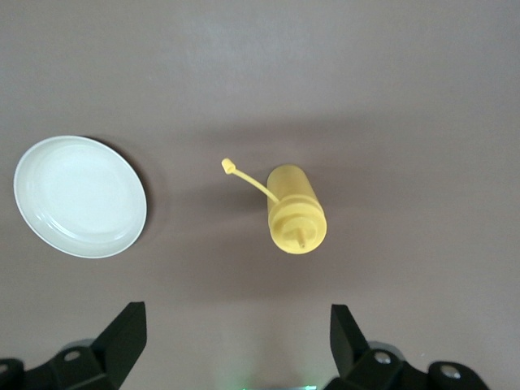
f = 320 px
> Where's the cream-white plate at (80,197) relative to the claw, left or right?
Left.
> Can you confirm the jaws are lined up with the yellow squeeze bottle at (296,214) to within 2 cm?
No.
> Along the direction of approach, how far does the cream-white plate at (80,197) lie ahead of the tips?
34.0 cm.
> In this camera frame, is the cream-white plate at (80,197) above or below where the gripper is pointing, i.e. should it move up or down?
Up.
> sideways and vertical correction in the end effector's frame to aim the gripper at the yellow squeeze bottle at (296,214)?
Right by 4.9 cm / up by 2.0 cm.
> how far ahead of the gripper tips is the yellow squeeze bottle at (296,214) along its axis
17.1 cm.
